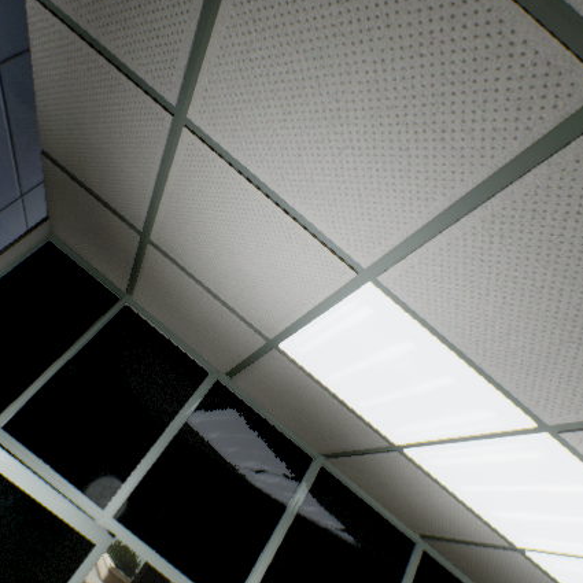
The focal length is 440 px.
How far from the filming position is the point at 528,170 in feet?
4.15

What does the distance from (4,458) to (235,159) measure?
2.08 meters

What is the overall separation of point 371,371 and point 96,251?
2096 millimetres

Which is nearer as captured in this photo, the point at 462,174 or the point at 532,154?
the point at 532,154

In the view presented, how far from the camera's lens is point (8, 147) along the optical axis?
2.23 meters

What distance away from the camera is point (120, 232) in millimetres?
2688

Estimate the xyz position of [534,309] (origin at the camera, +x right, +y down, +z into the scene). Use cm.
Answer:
(80, 6, 155)

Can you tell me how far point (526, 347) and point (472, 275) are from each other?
366mm

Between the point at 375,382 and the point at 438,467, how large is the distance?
0.75 metres

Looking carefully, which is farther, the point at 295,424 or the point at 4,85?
the point at 295,424

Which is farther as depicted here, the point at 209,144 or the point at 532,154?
the point at 209,144

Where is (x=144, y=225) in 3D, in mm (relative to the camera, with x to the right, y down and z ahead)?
(-867, -383, 2502)

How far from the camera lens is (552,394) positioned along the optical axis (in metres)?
1.78

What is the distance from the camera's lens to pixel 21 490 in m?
2.36

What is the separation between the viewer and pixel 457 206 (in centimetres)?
144

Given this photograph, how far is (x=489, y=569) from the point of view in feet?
10.9

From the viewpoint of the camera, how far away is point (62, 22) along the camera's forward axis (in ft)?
5.63

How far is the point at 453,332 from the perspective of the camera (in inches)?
71.7

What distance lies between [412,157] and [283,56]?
0.50 metres

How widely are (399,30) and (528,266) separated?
80 centimetres

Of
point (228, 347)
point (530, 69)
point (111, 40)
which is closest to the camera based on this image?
point (530, 69)

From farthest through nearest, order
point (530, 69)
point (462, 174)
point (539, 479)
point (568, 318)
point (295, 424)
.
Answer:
point (295, 424) → point (539, 479) → point (568, 318) → point (462, 174) → point (530, 69)

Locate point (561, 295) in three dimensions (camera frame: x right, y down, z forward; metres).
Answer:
(0.84, 0.01, 1.47)
